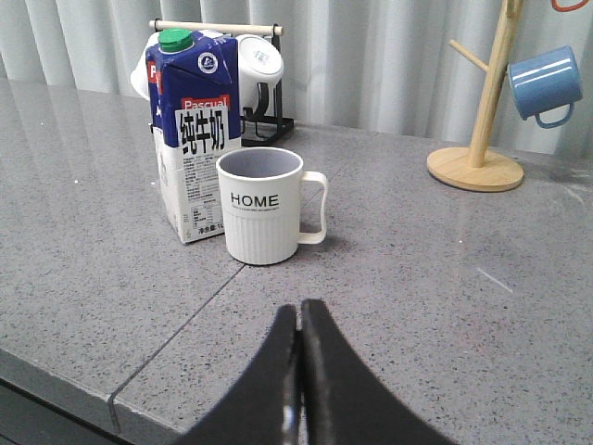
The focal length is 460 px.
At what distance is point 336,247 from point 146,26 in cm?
73.0

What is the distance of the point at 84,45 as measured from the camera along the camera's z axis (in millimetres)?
1048

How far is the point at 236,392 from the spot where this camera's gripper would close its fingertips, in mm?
43

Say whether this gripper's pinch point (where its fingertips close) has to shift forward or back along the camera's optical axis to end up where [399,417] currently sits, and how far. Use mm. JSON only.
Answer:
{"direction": "back", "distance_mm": 50}

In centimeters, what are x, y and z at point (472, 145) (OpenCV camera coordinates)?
(24.5, -9.2, 63.0)

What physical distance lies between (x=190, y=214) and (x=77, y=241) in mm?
133

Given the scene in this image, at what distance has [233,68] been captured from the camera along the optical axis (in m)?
0.426

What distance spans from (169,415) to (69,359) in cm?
10.1

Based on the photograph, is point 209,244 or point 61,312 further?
point 209,244

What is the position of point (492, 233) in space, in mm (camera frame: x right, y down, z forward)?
(220, 24, 509)

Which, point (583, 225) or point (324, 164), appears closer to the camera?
point (583, 225)

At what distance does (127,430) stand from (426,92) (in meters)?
0.688

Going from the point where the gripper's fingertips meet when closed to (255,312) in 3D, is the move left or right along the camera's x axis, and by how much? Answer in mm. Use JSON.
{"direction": "left", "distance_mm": 36}

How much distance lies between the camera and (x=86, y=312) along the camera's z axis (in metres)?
0.394

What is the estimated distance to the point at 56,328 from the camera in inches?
14.85

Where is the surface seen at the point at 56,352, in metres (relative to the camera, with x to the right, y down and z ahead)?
(-0.183, 0.108, 0.355)

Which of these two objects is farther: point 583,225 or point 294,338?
point 583,225

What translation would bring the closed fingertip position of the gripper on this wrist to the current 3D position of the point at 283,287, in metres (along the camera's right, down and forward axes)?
(-0.013, 0.039, 0.307)

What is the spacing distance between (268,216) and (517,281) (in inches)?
9.51

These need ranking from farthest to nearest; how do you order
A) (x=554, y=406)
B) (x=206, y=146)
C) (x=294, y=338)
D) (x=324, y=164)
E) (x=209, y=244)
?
(x=324, y=164)
(x=209, y=244)
(x=206, y=146)
(x=554, y=406)
(x=294, y=338)

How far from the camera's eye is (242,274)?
441 mm

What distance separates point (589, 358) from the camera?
1.140ft

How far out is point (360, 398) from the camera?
0.237 ft

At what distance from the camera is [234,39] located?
1.373 feet

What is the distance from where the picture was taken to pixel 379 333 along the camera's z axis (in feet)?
1.218

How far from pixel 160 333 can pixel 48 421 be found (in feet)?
0.336

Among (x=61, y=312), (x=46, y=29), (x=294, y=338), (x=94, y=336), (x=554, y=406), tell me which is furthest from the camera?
(x=46, y=29)
